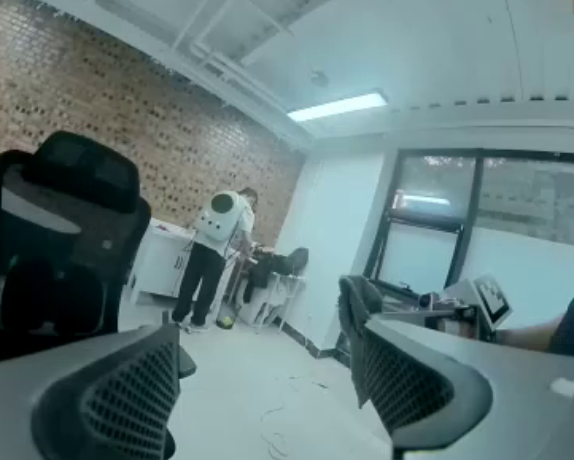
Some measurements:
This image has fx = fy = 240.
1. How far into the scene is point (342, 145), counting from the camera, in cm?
318.7 centimeters
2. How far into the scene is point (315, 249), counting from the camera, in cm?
301.8 centimeters
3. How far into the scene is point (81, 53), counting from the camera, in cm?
157.0 centimeters
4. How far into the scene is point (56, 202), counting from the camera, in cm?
51.7 centimeters
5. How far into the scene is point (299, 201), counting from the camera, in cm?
345.8 centimeters
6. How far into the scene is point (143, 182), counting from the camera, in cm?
231.4 centimeters
